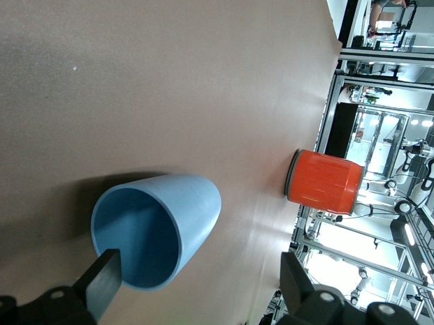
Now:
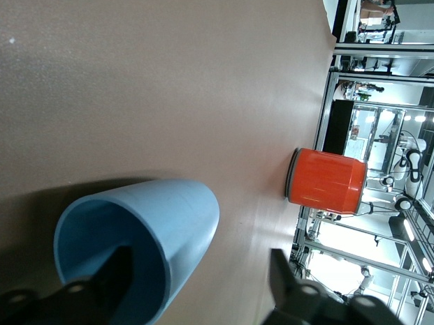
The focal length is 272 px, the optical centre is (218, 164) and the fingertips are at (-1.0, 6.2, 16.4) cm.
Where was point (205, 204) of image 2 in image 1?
[210, 196]
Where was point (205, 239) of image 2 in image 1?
[208, 224]
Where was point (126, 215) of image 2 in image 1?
[149, 202]
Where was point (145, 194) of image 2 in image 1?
[164, 185]
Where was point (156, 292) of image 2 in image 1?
[168, 263]
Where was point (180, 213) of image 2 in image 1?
[191, 201]
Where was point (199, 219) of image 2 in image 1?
[205, 207]
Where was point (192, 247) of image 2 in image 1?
[198, 229]
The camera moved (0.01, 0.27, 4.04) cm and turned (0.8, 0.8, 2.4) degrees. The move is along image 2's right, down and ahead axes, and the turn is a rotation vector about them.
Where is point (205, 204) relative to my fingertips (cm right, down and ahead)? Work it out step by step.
Match in image 1: (210, 196)
Lens distortion: small
With the camera's turn undone = (210, 196) rotated by (-0.8, -0.8, -2.4) degrees = (208, 200)
Shift in y = 200 - 204 = -4 px, too small to triangulate
Depth ≈ 19.3 cm
Right of the camera = (x - centre x) * depth / focal length = (205 - 218) * 19.3 / 272 = -0.9 cm
Down from the camera = (y - centre y) * depth / focal length = (204 - 164) * 19.3 / 272 = 2.8 cm
Offset = (right, down, depth) - fingertips = (-0.9, 2.8, 19.3) - (-1.0, 6.2, 16.4) = (0.1, -3.4, 2.9) cm
Between the fingers? no
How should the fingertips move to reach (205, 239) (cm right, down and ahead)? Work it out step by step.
Match in image 1: (208, 224)
Lens distortion: small
With the camera's turn undone = (208, 224) rotated by (-0.8, -0.8, -2.4) degrees = (207, 228)
Shift in y = 228 - 239 = -11 px
Pixels from centre = 228 - 164 = 64 px
Depth = (focal length * move down - pixels from centre * move ahead) / shift = (272 * 0.27 - 64 * 4.04) / (-11) = (73.44 - 258.56) / (-11) = -185.12 / (-11) = 16.8 cm
Right of the camera = (x - centre x) * depth / focal length = (205 - 218) * 16.8 / 272 = -0.8 cm
Down from the camera = (y - centre y) * depth / focal length = (239 - 164) * 16.8 / 272 = 4.6 cm
Offset = (right, down, depth) - fingertips = (-0.8, 4.6, 16.8) - (-1.0, 6.2, 16.4) = (0.2, -1.6, 0.4) cm
Between the fingers? maybe
